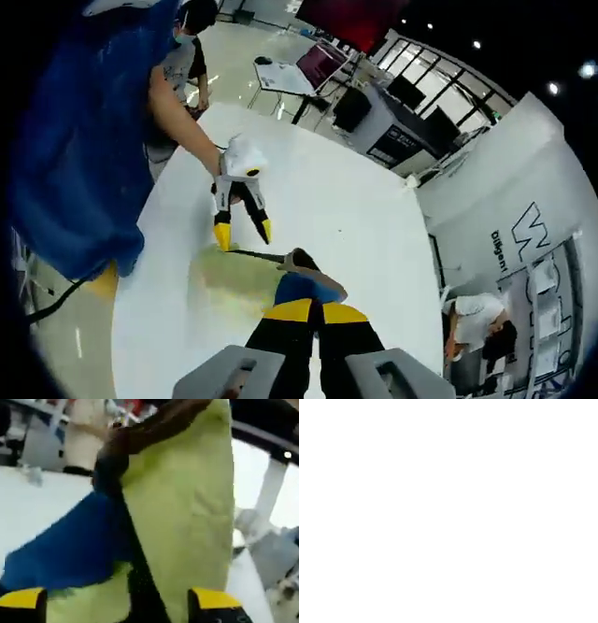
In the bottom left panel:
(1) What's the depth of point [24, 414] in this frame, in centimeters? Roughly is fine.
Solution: 220
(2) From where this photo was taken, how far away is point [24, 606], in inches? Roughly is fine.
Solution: 3
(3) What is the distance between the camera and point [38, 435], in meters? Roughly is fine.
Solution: 1.92
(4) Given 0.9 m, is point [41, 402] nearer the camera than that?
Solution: Nope
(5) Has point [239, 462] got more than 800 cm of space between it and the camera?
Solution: Nope
